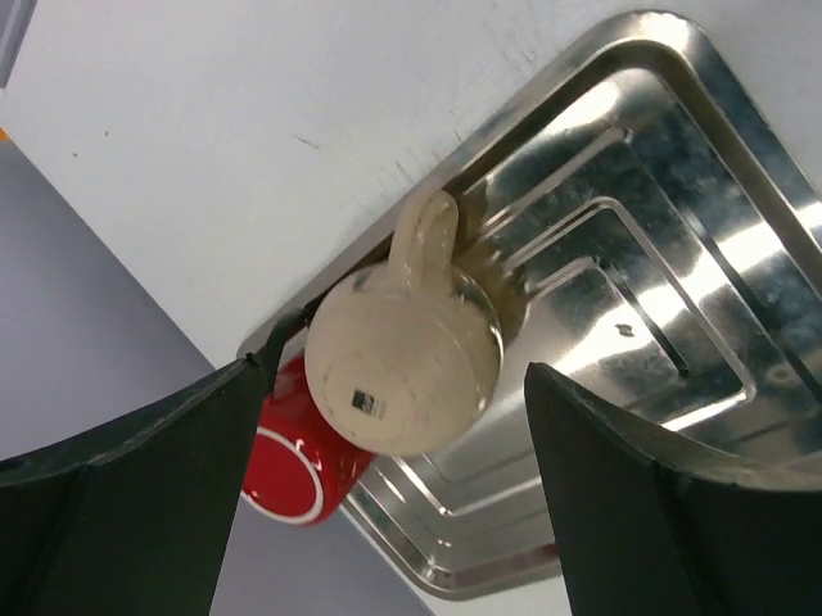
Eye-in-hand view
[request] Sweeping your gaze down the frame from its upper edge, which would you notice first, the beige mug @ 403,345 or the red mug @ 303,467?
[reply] the beige mug
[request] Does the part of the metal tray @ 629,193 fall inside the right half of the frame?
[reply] yes
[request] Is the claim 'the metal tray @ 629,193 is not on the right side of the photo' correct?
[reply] no
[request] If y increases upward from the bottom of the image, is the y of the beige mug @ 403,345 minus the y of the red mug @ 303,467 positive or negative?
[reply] positive
